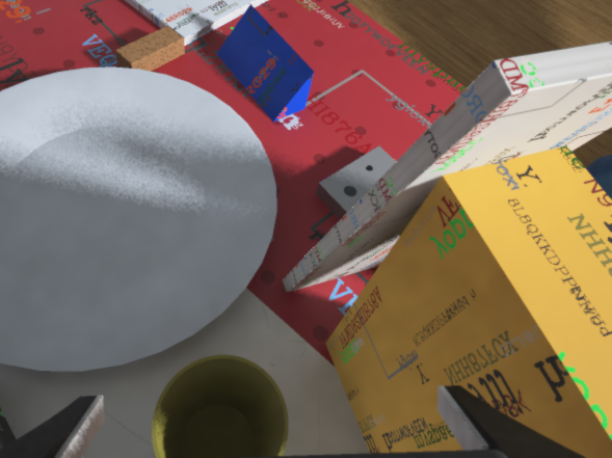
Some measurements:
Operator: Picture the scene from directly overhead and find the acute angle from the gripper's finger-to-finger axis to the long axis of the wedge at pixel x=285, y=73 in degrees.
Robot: 57 degrees
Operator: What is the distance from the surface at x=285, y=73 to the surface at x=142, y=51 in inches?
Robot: 5 inches
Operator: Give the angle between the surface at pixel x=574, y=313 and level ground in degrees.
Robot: 0 degrees
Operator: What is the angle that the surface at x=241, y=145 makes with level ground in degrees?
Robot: 15 degrees
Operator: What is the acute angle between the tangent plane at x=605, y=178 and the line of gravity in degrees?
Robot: 30 degrees
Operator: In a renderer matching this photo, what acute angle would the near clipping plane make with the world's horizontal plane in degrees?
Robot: 32 degrees
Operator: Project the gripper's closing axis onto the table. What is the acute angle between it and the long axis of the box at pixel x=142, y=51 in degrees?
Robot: 44 degrees
